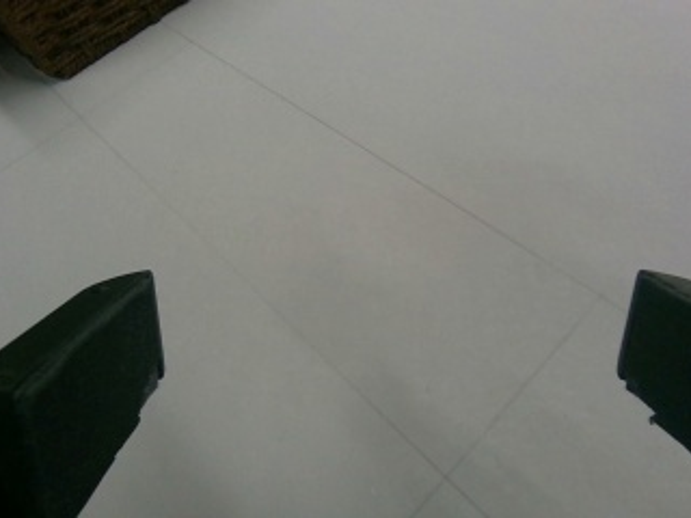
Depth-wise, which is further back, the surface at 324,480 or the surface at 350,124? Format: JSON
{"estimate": "surface at 350,124"}

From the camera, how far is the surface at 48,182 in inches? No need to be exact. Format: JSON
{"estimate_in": 11}

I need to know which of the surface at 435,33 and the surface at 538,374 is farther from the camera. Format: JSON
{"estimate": "surface at 435,33"}

